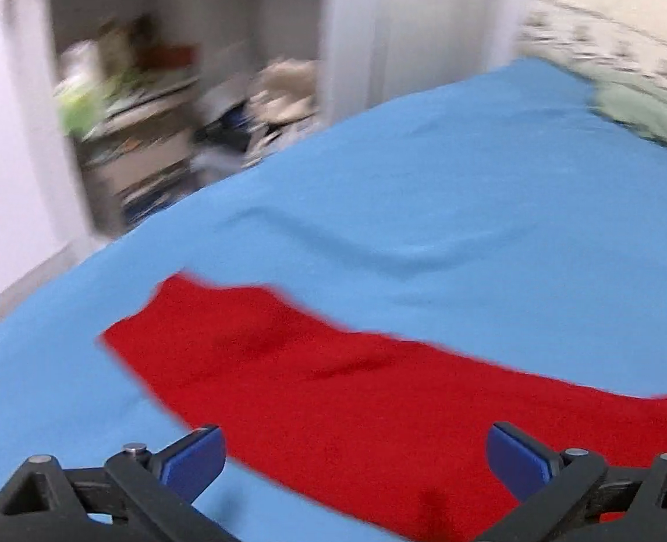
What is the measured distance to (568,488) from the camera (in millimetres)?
71

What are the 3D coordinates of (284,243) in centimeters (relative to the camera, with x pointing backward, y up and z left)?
(-36.8, 2.4, 4.2)

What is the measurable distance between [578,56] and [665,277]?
1.183 meters

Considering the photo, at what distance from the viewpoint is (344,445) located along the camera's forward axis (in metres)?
0.227

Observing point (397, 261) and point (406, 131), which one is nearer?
point (397, 261)

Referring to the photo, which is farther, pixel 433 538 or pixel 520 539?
pixel 433 538

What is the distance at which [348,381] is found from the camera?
0.262 metres

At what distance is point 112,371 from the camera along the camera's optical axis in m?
0.258

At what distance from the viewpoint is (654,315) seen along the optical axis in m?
0.338

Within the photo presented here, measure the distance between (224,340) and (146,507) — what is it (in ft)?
0.702

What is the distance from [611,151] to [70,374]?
2.939 feet

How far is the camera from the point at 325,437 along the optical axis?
0.231 metres

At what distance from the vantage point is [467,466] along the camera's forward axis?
0.219 meters

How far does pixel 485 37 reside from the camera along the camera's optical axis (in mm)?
1368

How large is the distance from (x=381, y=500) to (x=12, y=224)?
988 millimetres

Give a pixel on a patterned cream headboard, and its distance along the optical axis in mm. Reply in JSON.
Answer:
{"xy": [653, 43], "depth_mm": 993}

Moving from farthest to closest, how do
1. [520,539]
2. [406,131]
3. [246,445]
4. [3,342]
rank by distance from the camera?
1. [406,131]
2. [3,342]
3. [246,445]
4. [520,539]

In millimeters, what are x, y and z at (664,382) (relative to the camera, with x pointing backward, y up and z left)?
(-273, -83, -275)
